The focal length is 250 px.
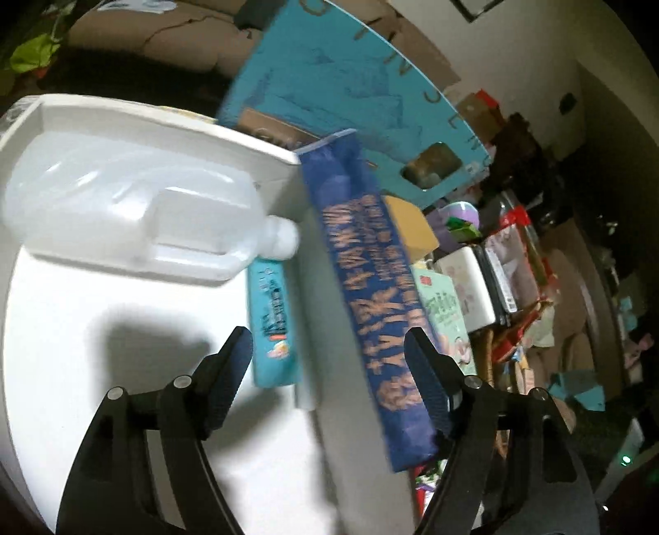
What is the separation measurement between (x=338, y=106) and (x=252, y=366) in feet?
0.771

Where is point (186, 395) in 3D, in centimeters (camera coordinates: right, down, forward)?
(-4.6, 4.2, 6.5)

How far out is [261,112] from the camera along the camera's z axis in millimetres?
174

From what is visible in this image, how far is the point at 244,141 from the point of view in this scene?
0.593 ft

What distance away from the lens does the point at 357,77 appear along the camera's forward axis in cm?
15.6

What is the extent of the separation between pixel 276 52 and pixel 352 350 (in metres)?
0.231

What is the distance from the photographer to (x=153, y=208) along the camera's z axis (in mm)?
133

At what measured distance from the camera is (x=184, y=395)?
0.210 ft

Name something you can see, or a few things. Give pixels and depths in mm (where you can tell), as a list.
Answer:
- white bin (136, 126): 125 mm
- clear plastic jug (136, 205)
- long blue noodle packet (371, 295)
- teal tube (272, 320): 211 mm

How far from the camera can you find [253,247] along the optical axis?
199 mm

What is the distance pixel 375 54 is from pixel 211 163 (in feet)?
0.491

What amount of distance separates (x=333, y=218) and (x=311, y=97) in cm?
10.1

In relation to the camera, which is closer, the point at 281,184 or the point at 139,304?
the point at 139,304

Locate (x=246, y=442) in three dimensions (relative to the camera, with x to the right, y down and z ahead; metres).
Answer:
(-0.069, 0.149, 0.168)

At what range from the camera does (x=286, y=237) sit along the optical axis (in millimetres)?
222

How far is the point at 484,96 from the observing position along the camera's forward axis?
1.426 m

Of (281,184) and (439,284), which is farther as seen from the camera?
(439,284)

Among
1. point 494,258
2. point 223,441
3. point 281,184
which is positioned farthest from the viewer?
point 494,258
